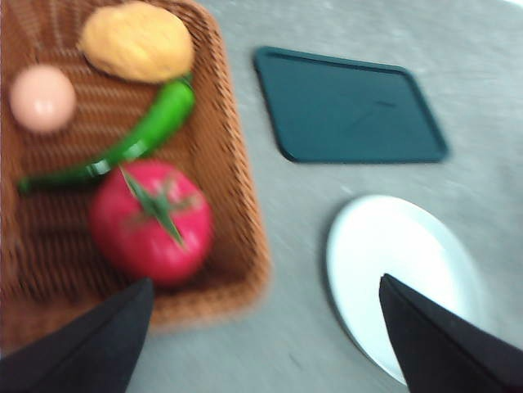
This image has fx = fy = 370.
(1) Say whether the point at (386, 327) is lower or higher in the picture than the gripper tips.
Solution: Lower
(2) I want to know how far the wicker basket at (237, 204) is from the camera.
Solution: About 29.1 centimeters
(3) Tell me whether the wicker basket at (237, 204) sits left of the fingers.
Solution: Yes
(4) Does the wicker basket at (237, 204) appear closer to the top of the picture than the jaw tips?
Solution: Yes
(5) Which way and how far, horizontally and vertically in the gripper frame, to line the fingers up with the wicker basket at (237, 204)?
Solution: 2.5 centimeters to the left and 3.6 centimeters down
